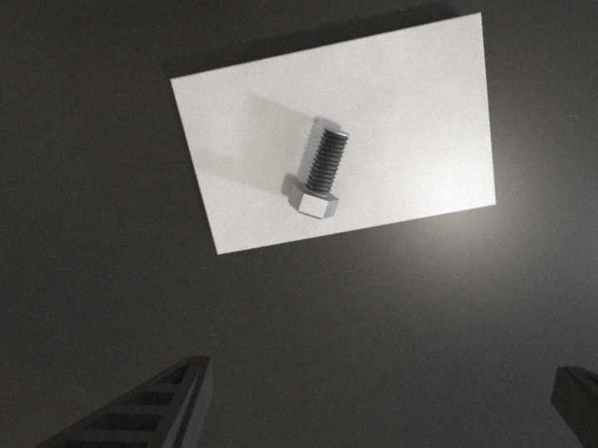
1. Does the box located at (358, 92) or the spot at pixel (41, 161) sit farther from the camera?
spot at pixel (41, 161)
2. What's the camera's distance to the bolt located at (321, 177) in inches? Just the number.
13.0
3. I'd like the distance from the camera to the spot at pixel (358, 183). Give it in inches. Just the number.
13.9
4. the spot at pixel (331, 435) or the spot at pixel (566, 60) nearer to camera
spot at pixel (566, 60)
5. Please report the distance between the lens and the spot at pixel (537, 332). Give it in inches. Just the number.
17.1
6. Depth estimate for the spot at pixel (138, 208), please. Give it in inches. Just the number.
16.1
